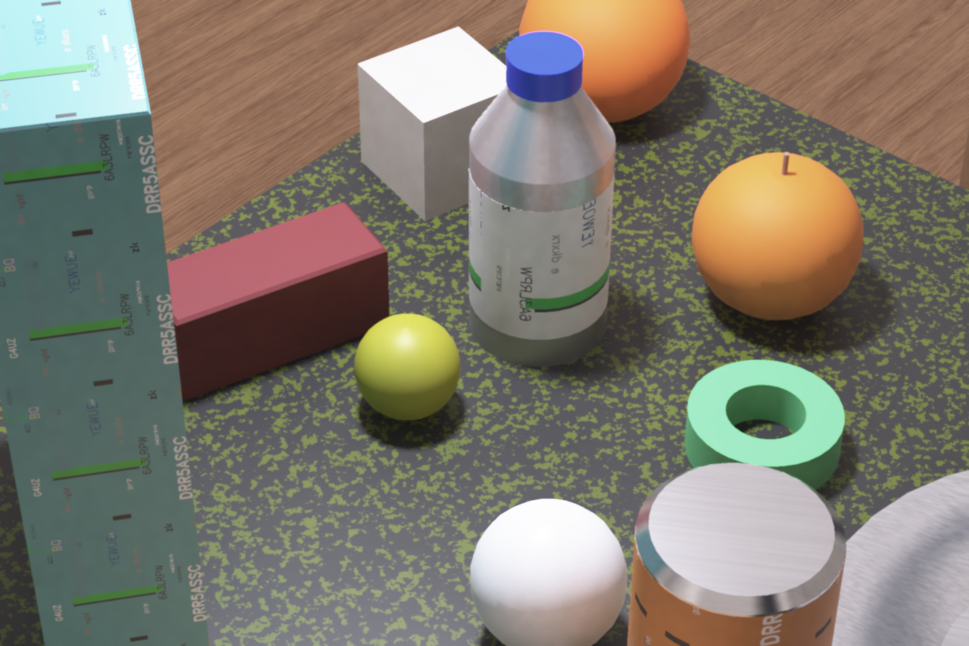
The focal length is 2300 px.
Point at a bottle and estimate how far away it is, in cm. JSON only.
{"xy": [540, 209], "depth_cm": 90.4}
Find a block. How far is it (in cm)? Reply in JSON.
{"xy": [275, 297], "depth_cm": 93.1}
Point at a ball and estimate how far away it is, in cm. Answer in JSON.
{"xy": [548, 576], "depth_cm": 80.0}
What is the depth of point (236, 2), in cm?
283.1
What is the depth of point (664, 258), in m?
1.013
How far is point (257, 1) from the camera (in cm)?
283.2
